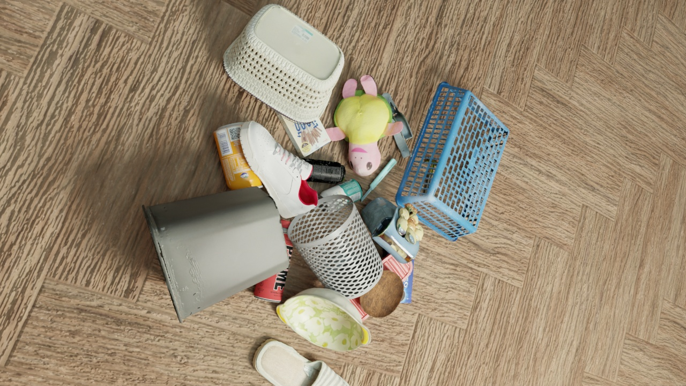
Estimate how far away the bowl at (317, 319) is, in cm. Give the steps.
Edge pixels: (293, 296), (367, 344)
Physical size across the line of sight ≈ 19.4 cm
Apparent size = √((367 − 293)² + (344 − 296)²) = 88 px
Focal length ≈ 490 px
Depth = focal length × physical size ÷ apparent size = 490 × 19.4 ÷ 88 = 108.0 cm
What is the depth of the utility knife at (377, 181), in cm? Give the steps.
Edge pixels: (395, 159), (360, 199)
Physical size across the line of sight ≈ 13.3 cm
Apparent size = √((395 − 360)² + (199 − 159)²) = 53 px
Depth = focal length × physical size ÷ apparent size = 490 × 13.3 ÷ 53 = 123.0 cm
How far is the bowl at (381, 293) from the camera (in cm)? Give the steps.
Edge pixels: (399, 277), (366, 313)
Physical size across the line of sight ≈ 11.5 cm
Apparent size = √((399 − 366)² + (313 − 277)²) = 49 px
Depth = focal length × physical size ÷ apparent size = 490 × 11.5 ÷ 49 = 115.0 cm
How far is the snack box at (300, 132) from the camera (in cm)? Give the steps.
Edge pixels: (278, 112), (303, 157)
Physical size across the line of sight ≈ 11.8 cm
Apparent size = √((303 − 278)² + (157 − 112)²) = 51 px
Depth = focal length × physical size ÷ apparent size = 490 × 11.8 ÷ 51 = 113.4 cm
